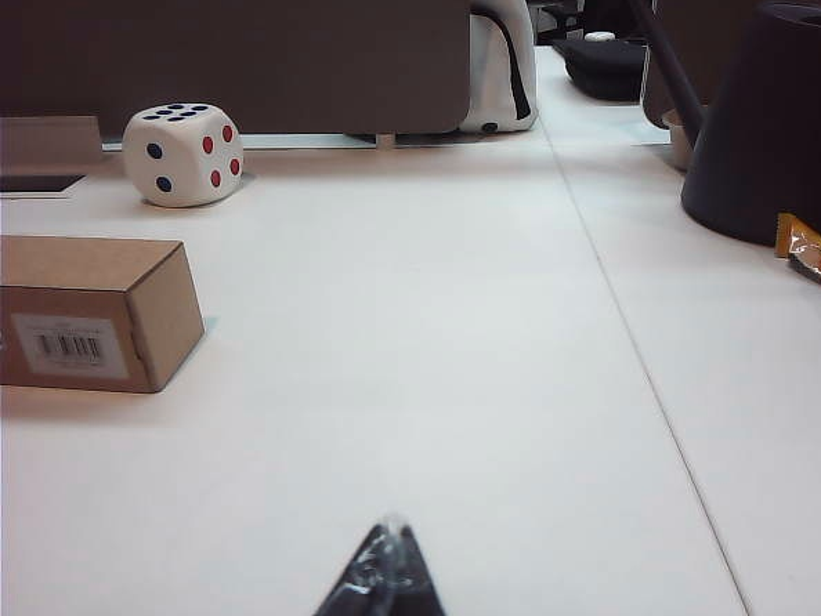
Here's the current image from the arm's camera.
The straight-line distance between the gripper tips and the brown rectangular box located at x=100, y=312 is 30.1 centimetres.
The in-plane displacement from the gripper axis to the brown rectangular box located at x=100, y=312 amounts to 18.2 centimetres left and 10.8 centimetres down.
